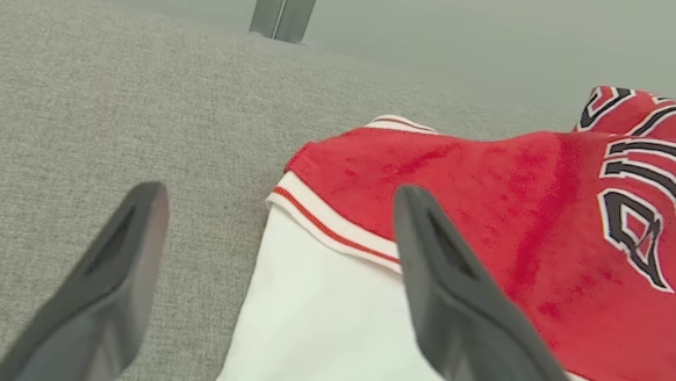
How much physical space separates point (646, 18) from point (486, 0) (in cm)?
23.7

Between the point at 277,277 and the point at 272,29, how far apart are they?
573 millimetres

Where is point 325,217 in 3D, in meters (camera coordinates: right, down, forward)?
(-0.005, 0.011, 0.240)

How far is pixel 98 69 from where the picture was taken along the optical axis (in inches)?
11.41

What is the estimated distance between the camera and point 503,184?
27.0 cm

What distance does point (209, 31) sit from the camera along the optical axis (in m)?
0.388

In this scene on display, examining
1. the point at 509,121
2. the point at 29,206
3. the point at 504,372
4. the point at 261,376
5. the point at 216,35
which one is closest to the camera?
the point at 504,372

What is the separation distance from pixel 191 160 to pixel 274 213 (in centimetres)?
5.2

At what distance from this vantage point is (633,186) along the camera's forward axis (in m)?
0.258

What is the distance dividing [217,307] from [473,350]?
14.0 cm

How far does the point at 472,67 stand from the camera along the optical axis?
0.820m

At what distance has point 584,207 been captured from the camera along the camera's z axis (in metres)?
0.258

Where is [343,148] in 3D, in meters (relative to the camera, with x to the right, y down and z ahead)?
(0.002, -0.019, 0.255)

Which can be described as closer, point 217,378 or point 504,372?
point 504,372

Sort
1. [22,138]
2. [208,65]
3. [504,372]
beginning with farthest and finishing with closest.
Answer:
[208,65] → [22,138] → [504,372]

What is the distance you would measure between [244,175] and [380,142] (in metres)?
0.065

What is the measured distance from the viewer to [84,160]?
0.231 meters

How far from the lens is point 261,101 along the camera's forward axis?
321 mm

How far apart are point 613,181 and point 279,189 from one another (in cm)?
14.5

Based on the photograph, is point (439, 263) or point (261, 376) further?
point (261, 376)

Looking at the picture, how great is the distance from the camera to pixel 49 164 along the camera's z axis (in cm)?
22.3

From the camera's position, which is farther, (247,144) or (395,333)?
(247,144)

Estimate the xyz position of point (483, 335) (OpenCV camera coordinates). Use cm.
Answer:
(1.9, 1.9, 7.7)
